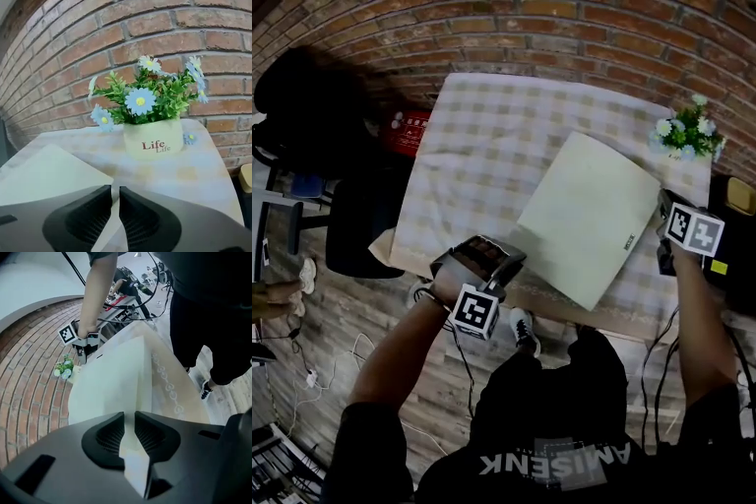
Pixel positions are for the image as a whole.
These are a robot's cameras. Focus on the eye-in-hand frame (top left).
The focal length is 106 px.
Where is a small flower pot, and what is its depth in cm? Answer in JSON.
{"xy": [153, 139], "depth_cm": 17.6}
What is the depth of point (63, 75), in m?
0.331
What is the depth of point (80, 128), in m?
0.444
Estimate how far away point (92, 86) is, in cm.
14.7
